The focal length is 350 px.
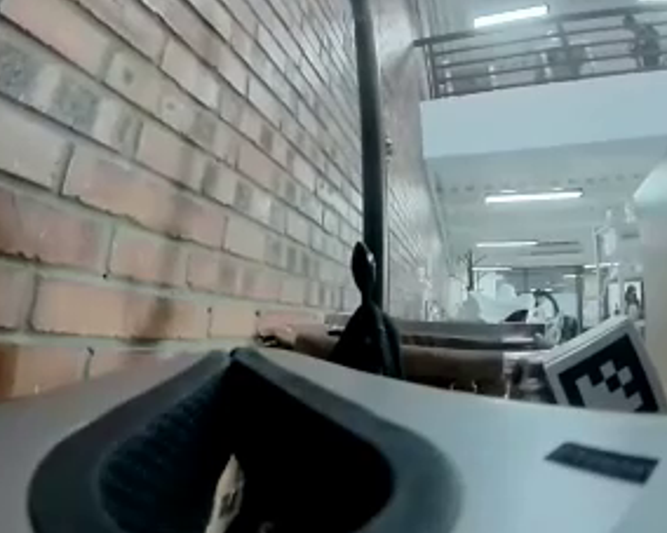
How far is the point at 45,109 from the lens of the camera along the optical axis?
0.216 meters

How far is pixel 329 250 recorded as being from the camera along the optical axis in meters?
0.929

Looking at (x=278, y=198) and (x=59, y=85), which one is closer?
(x=59, y=85)

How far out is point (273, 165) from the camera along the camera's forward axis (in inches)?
24.44

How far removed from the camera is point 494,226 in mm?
5641

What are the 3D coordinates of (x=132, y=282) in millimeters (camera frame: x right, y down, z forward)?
(-208, 26, 340)

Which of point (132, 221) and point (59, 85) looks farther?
point (132, 221)

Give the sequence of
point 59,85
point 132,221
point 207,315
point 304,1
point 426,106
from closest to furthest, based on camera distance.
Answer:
point 59,85 < point 132,221 < point 207,315 < point 304,1 < point 426,106

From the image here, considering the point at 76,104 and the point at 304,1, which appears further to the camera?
the point at 304,1

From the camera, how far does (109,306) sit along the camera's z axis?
1.028 feet

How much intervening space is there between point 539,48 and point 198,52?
5.094 m

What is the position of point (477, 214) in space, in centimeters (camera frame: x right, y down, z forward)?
(221.1, -71.3, 546.1)

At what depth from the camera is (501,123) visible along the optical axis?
3864 millimetres

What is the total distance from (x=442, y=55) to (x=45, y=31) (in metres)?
4.786

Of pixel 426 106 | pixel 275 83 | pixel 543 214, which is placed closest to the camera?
pixel 275 83

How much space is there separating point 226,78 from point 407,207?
2.008 m

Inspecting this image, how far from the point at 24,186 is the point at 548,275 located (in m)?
6.738

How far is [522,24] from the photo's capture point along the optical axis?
3961 mm

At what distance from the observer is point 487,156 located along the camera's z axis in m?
3.990

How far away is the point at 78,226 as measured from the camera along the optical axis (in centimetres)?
26.9

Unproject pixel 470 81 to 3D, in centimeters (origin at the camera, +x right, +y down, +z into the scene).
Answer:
(180.8, -217.3, 404.4)

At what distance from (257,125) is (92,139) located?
1.083 ft

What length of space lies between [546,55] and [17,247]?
211.02 inches
